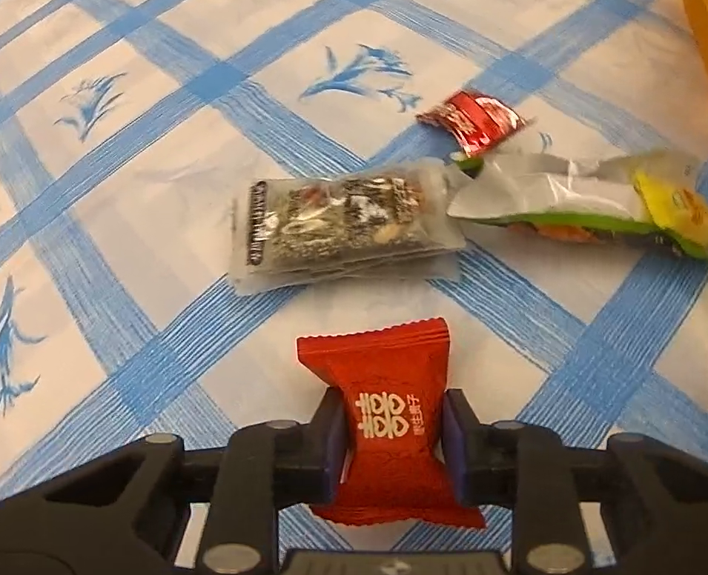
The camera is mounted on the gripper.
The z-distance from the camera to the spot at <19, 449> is 18.5 centimeters.
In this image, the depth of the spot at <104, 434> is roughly 18.6 centimeters.
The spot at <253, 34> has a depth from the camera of 29.8 centimeters.
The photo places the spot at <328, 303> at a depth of 20.3 centimeters.
